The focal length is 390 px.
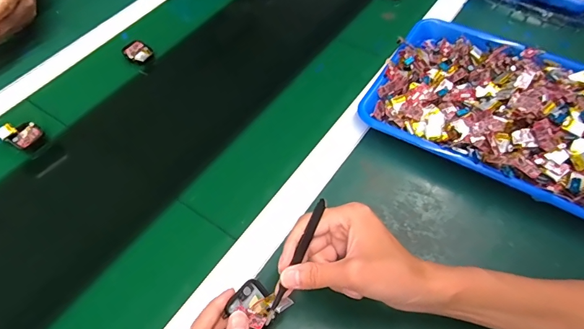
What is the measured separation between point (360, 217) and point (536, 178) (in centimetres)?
23.4

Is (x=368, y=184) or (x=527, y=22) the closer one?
(x=368, y=184)

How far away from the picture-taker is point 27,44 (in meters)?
0.626

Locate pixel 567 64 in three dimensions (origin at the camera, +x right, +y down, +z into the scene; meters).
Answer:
(0.367, -0.132, 0.555)

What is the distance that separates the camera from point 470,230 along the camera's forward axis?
0.442 meters

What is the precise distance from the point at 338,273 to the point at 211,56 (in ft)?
3.819

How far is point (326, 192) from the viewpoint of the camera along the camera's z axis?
464 mm

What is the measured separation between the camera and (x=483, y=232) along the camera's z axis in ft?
1.446

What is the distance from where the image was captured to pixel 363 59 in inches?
23.67

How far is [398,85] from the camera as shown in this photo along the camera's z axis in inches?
20.66

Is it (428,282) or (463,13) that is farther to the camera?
(463,13)

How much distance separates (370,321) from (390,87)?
0.979 ft

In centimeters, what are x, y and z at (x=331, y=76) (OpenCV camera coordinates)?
(5.6, -12.5, 57.4)

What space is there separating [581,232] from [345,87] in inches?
13.04

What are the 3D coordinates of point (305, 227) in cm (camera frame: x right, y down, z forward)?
(1.1, 5.6, 34.0)

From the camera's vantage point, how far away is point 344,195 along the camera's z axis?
18.33 inches

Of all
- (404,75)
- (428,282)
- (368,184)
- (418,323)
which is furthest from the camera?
(404,75)

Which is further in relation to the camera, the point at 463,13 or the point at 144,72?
the point at 463,13

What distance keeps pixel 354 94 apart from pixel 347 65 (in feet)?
0.146

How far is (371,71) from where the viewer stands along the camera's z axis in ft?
1.927

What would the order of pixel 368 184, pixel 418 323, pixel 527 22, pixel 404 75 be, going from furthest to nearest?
pixel 527 22, pixel 404 75, pixel 368 184, pixel 418 323

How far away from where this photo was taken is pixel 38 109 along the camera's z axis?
1.767 feet

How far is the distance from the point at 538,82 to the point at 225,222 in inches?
16.02
